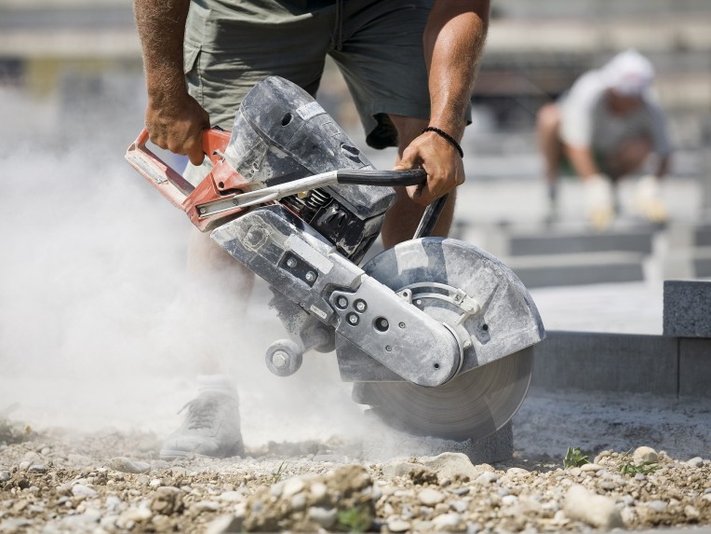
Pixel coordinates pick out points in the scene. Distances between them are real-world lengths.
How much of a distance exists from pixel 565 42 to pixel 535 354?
50.6m

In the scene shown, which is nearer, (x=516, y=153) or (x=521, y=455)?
(x=521, y=455)

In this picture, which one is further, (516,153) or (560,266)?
(516,153)

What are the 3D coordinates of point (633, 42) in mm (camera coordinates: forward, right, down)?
(56636, 7688, -6207)

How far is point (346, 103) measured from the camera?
42.8m

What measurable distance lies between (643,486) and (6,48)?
58.7 metres

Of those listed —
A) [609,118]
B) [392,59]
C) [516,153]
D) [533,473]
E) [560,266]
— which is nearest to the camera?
[533,473]

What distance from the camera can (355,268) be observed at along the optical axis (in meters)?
5.80

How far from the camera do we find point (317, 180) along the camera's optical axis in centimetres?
563

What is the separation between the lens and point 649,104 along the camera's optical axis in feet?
69.3

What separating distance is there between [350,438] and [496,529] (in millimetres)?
2443

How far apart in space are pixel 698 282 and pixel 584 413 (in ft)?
2.32

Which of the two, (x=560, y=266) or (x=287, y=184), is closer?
(x=287, y=184)

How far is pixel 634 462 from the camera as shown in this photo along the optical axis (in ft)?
19.4

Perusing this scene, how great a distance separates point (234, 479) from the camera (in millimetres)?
5433

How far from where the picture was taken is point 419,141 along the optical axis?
5.82 m

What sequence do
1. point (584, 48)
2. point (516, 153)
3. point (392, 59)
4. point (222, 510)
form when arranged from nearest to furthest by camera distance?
point (222, 510) → point (392, 59) → point (516, 153) → point (584, 48)

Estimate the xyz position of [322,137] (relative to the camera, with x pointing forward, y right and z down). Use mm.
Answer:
(5848, -94, -370)

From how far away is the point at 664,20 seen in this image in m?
57.5

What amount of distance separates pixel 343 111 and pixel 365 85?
3417 cm

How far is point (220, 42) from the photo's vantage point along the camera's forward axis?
21.4 ft

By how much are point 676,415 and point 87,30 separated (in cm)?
5727

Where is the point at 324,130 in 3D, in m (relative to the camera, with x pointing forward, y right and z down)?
(5.87, -0.09, -0.39)
